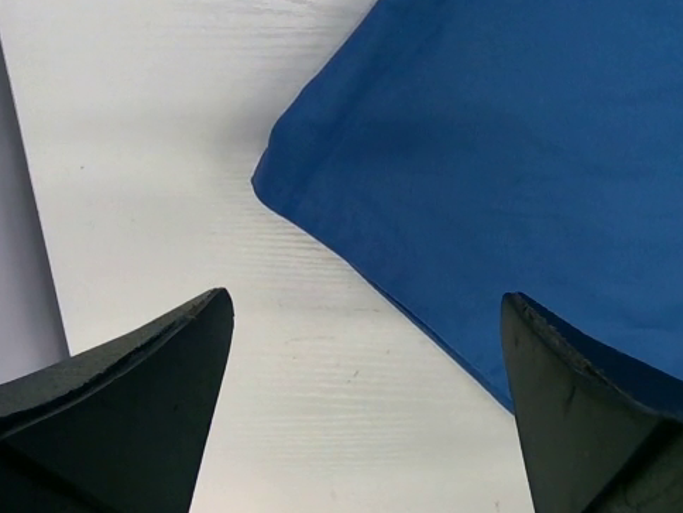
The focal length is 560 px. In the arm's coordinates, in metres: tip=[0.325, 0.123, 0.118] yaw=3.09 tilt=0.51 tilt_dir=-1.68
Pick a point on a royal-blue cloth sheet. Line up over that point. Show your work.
Royal-blue cloth sheet: pixel (582, 116)
Going straight down, the gripper lands at: (370, 194)
Offset right in the image ≈ 0.088 m
Offset up in the image ≈ 0.034 m
Image right, in the arm's axes = (cos(yaw), sin(yaw)) = (cos(3.09), sin(3.09)) = (-0.999, 0.052)
Image up, in the arm's axes = (-sin(yaw), cos(yaw)) = (-0.052, -0.999)
Move = offset right · image right + offset up · image up = 0.088 · (-0.999, 0.052) + 0.034 · (-0.052, -0.999) = (-0.090, -0.029) m
Target = tip + move = (0.325, 0.123) + (-0.090, -0.029) = (0.235, 0.094) m
Length of the move = √((-0.090)² + (-0.029)²) = 0.095 m
Lined up already (within 0.02 m)? 0.095 ≥ 0.02, so no
